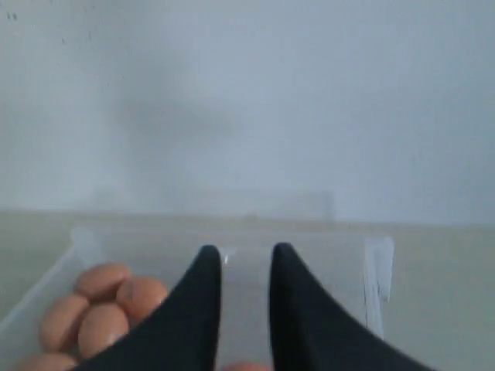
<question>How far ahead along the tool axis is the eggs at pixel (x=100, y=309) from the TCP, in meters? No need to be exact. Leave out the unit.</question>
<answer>0.18</answer>
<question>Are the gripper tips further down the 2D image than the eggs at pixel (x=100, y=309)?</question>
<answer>no</answer>
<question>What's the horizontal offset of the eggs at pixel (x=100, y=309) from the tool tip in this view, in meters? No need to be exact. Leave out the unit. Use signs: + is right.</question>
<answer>-0.13</answer>
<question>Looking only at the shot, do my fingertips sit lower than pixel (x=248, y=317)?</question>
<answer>no</answer>
